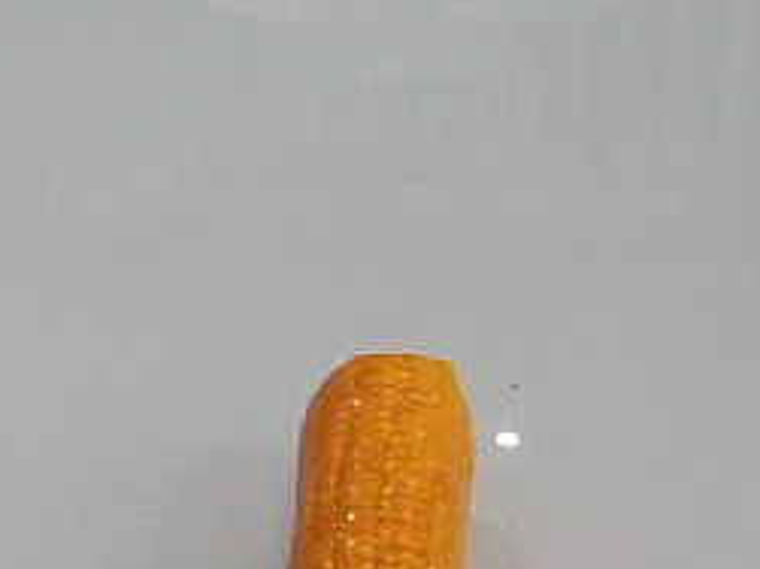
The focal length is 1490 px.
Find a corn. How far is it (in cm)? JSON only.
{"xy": [386, 425], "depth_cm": 35.7}
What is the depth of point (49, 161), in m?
0.621
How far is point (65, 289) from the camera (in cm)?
52.4
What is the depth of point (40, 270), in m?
0.537
